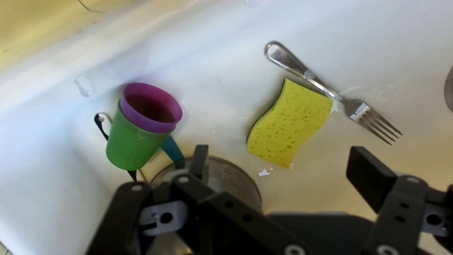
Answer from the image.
Could you tell me the width of the yellow sponge @ (294, 119)?
7.0 cm
Work out how long the yellow sponge @ (294, 119) is.
11.5 cm
